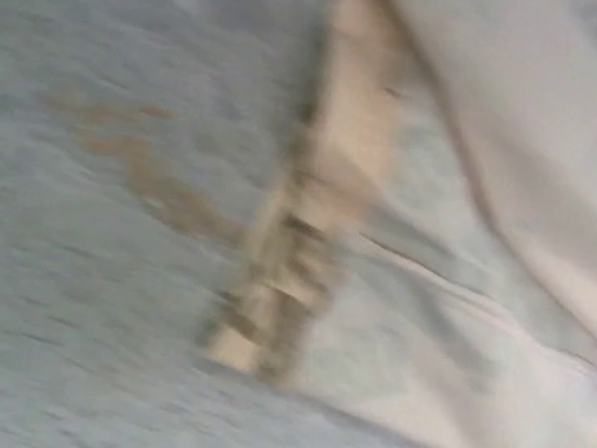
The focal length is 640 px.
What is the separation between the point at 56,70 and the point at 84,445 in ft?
0.285

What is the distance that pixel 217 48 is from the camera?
0.158 metres

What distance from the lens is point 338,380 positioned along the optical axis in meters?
0.164

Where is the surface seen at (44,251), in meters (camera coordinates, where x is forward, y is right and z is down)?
(0.147, -0.058, 0.006)

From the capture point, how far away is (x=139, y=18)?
6.02 inches

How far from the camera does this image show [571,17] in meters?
0.183

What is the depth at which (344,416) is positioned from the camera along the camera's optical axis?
16.5 cm

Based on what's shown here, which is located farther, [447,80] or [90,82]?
[447,80]

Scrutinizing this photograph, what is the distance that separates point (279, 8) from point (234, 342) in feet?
0.273

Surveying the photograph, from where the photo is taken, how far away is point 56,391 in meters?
0.147

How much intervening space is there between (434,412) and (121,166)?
10.4cm

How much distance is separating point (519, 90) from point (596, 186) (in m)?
0.037

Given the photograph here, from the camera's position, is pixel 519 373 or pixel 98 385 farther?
pixel 519 373

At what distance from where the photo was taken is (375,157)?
16.8cm

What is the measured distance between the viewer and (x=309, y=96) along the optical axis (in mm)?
163

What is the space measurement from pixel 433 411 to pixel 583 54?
110 mm

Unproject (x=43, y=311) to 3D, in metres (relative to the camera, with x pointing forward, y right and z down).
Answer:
(0.147, -0.058, 0.020)

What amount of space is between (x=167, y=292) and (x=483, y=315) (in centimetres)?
8.6

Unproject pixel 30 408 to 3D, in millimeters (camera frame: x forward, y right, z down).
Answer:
(145, -62, 42)

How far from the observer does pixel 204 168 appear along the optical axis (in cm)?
15.6
